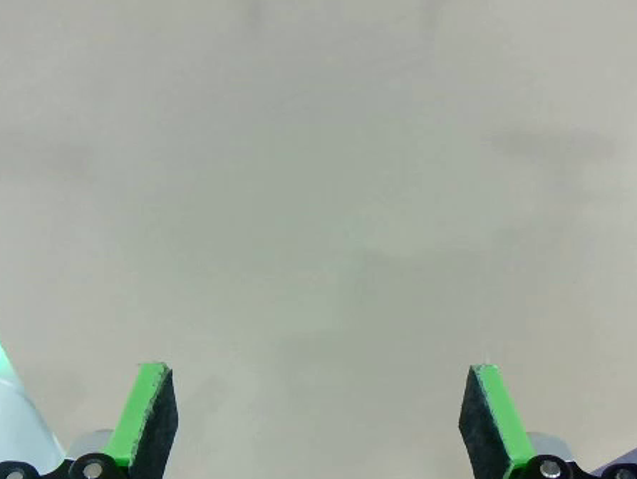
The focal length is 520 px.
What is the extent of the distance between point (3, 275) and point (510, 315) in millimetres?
343

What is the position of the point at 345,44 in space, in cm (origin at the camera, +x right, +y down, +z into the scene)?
(1.5, -11.0, 27.8)

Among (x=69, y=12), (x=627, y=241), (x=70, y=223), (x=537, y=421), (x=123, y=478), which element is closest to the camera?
(x=123, y=478)

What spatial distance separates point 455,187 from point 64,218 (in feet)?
0.790

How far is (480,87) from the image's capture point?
0.945 feet

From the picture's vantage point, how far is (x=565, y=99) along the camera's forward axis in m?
0.292

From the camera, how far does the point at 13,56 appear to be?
0.265 metres

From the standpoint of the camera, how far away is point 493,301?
1.063 ft

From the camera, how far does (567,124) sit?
296mm

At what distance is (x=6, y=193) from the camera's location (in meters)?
0.287

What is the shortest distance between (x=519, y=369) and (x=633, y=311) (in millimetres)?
102

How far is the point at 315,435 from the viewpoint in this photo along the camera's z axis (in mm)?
342

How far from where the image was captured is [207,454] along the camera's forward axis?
1.123 feet

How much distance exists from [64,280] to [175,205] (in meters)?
0.092

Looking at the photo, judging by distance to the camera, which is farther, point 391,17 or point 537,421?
point 537,421

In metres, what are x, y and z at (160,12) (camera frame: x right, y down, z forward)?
(-0.091, -0.131, 0.266)

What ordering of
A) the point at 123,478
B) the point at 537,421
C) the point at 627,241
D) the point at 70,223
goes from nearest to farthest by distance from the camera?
the point at 123,478
the point at 70,223
the point at 627,241
the point at 537,421

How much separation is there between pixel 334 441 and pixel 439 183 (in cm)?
19.1

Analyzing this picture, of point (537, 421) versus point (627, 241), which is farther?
point (537, 421)

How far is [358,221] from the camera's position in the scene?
1.001ft

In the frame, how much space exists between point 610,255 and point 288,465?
10.82 inches

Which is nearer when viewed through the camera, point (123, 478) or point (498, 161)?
point (123, 478)

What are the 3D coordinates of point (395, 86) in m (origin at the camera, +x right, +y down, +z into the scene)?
(0.044, -0.088, 0.286)
